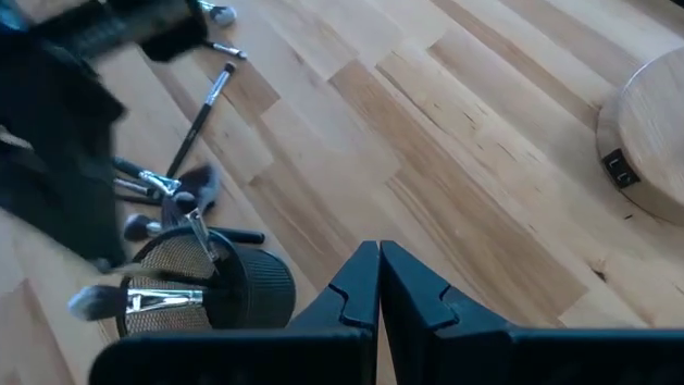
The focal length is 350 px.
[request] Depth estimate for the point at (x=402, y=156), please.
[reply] 12.5 in
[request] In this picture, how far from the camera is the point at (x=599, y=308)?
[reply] 10.2 in
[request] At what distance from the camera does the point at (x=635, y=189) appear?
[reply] 10.3 in
